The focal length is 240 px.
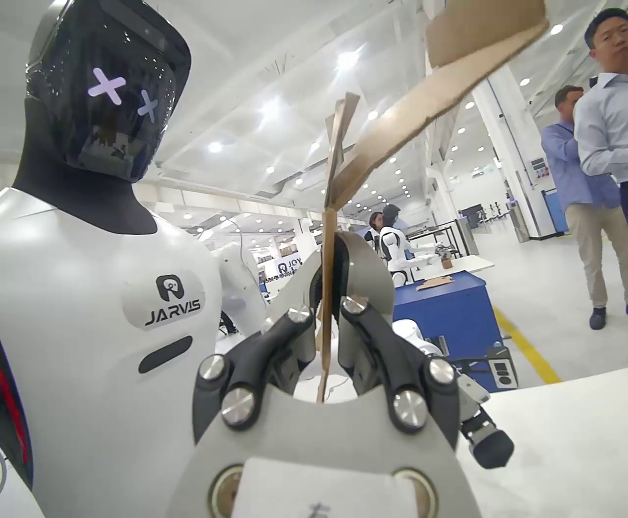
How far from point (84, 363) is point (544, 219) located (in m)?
5.66

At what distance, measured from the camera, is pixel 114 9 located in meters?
0.21

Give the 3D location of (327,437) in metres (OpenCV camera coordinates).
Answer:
(0.000, 0.044, 0.052)

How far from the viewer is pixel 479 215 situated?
596.1cm

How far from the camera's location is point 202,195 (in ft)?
16.60

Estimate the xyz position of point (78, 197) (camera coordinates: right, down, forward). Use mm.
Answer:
(-274, -52, 237)

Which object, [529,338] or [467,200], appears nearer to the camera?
[529,338]

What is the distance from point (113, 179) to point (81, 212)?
6.5 centimetres

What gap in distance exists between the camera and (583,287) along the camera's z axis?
249.0 cm

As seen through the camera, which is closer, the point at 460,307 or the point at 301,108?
the point at 460,307

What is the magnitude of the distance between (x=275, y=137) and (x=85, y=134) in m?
4.60

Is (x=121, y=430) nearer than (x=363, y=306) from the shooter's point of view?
No

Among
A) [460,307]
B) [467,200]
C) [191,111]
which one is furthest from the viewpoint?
[467,200]

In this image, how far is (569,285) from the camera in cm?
267.0

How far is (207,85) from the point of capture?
3.18 m

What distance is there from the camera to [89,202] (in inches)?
9.64

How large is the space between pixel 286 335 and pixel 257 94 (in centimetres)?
427.1

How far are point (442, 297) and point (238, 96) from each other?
384.4 centimetres

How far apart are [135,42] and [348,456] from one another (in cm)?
40.1

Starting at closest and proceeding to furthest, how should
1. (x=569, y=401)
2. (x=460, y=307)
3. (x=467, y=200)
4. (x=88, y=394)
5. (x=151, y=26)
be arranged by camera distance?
(x=88, y=394) < (x=151, y=26) < (x=569, y=401) < (x=460, y=307) < (x=467, y=200)

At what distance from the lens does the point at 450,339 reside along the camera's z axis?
1.18 m

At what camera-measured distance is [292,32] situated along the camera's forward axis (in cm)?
300.6

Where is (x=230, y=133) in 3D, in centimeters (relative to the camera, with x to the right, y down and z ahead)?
(-159.2, -190.1, 391.3)
